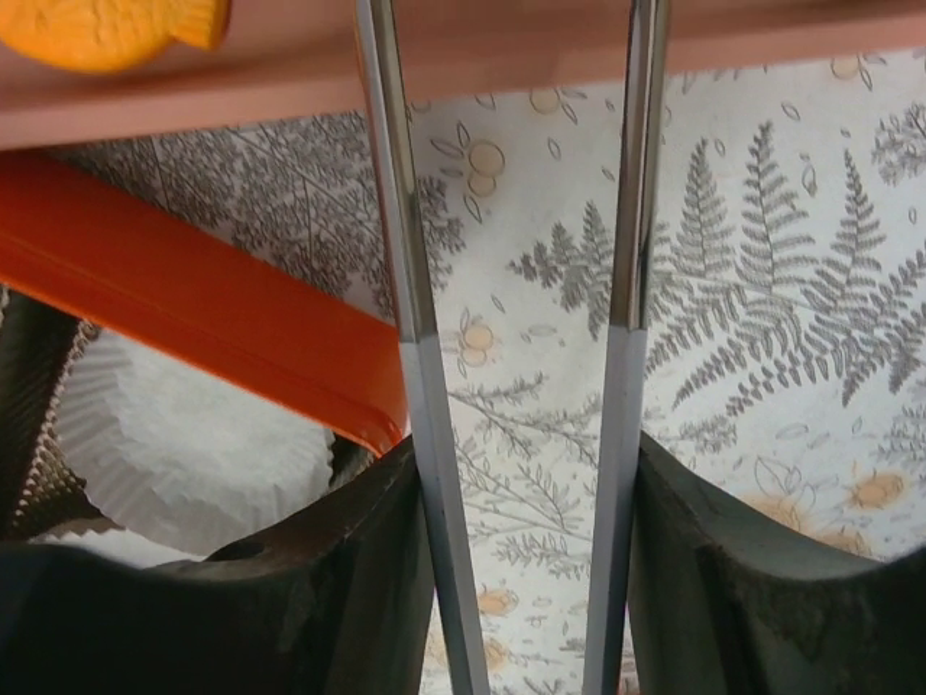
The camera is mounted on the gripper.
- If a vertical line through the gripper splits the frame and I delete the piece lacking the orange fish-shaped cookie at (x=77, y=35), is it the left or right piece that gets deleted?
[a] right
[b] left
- [a]
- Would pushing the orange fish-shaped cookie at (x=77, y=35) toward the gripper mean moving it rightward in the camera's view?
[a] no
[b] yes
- [b]
